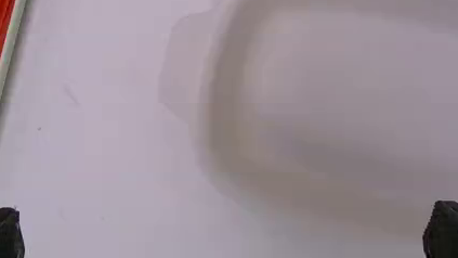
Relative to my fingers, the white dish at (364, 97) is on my right.
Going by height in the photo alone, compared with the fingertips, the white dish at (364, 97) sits higher.
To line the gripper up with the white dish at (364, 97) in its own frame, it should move 3.3 in to the right and 2.2 in down.
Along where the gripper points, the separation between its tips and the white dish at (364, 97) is 6.3 in.
